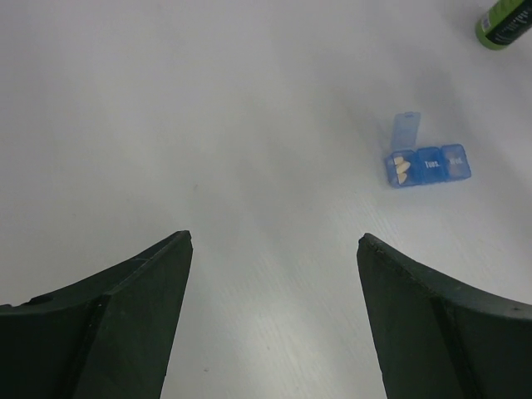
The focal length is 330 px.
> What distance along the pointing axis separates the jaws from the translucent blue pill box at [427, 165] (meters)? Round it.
approximately 0.17 m
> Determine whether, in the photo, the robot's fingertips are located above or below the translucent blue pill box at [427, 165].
below
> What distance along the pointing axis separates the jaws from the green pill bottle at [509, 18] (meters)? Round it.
approximately 0.31 m
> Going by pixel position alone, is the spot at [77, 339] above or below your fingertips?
below
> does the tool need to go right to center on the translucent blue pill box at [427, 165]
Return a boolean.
true
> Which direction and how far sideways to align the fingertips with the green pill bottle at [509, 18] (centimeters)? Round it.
right by 27 cm
